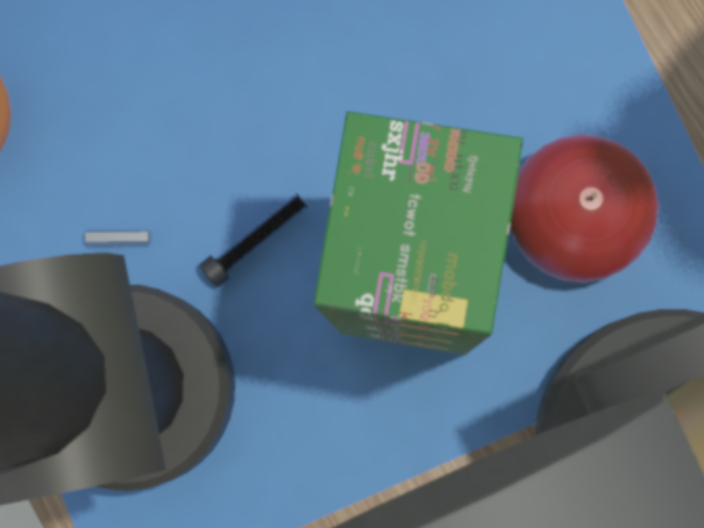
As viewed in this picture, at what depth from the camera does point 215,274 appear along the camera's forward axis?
678 millimetres

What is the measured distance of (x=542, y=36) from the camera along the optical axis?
0.70m

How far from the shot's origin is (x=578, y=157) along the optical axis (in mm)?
631

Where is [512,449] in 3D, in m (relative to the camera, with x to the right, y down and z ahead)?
(0.032, 0.038, 0.274)

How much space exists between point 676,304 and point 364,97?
18.9 cm

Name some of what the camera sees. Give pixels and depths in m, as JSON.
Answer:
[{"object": "bolt", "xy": [249, 241], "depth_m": 0.683}, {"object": "box", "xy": [417, 232], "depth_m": 0.481}]

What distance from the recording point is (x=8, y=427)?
0.38 meters

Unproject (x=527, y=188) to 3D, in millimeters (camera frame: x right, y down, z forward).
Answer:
(82, -35, 637)

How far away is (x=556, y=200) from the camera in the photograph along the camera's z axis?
24.68 inches

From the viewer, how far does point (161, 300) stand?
65.8 centimetres

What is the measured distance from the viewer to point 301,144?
2.291ft

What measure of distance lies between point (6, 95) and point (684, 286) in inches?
13.84

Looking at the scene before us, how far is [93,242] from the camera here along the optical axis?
2.266 ft
